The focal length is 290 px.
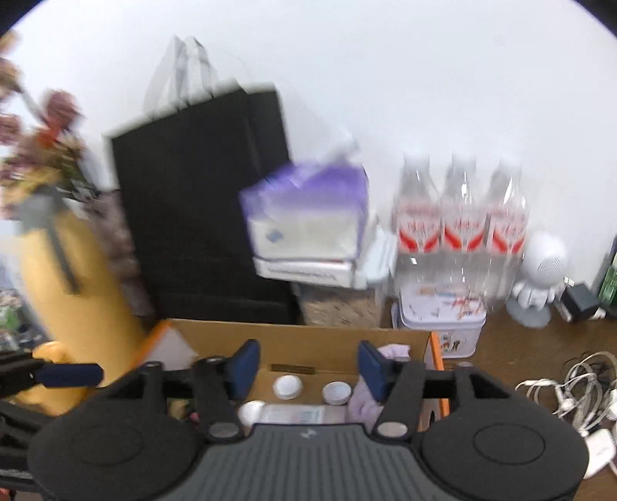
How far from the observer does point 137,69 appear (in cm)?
32.0

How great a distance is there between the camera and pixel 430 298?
0.33 meters

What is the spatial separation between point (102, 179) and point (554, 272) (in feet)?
2.34

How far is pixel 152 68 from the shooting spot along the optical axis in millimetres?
318

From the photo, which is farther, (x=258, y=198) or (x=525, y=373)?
(x=525, y=373)

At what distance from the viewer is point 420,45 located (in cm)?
24.3

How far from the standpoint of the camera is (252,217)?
25.1 centimetres

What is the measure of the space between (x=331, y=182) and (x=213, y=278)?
0.21 m

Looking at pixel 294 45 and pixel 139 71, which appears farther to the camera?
pixel 139 71

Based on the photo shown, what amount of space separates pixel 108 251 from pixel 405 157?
44.3 cm

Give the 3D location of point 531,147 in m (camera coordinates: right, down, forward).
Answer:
(0.294, -0.173, 0.267)

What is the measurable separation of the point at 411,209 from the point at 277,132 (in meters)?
0.19

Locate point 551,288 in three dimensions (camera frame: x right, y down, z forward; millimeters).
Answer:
(365, 17, 320)

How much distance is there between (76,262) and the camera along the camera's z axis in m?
0.26

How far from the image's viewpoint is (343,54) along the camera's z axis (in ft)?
0.90

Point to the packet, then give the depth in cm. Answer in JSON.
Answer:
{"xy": [292, 414], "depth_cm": 23.7}

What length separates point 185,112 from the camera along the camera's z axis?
25.9 cm

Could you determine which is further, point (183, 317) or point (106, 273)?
point (183, 317)
